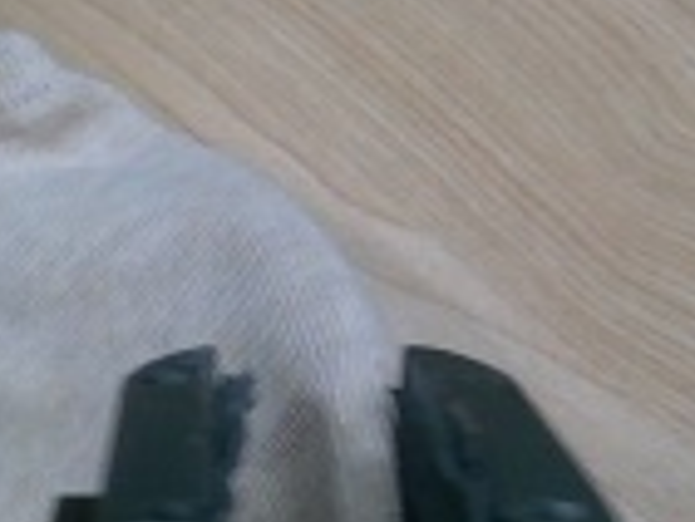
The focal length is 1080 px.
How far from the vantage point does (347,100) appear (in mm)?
190

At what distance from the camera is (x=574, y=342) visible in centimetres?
15.9

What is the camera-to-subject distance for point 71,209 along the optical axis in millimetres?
141

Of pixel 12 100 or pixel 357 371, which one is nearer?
pixel 357 371

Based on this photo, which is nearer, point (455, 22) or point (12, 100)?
point (12, 100)

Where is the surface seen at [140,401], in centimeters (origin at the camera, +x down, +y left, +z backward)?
(1.2, 1.7, -8.8)

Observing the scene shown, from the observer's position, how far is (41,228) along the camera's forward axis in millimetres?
140

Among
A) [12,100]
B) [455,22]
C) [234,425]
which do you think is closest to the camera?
[234,425]

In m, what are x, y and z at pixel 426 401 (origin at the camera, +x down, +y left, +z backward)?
(0.012, -0.006, -0.091)

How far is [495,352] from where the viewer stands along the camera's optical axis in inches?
6.27

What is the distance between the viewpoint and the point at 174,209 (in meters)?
0.132

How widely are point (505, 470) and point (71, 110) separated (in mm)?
105

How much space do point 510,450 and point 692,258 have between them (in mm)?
95

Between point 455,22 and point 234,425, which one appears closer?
point 234,425

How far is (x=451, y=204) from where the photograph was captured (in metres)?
0.175

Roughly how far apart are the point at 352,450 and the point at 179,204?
49 mm

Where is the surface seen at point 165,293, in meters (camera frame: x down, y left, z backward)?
(0.004, 0.021, -0.124)

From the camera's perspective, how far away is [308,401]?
3.90 inches

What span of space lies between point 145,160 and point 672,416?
0.081m

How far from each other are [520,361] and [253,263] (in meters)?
0.054

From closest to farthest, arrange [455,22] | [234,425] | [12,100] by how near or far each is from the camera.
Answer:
1. [234,425]
2. [12,100]
3. [455,22]

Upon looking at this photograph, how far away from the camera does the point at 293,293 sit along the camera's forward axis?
0.112m

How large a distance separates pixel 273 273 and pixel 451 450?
0.127 feet
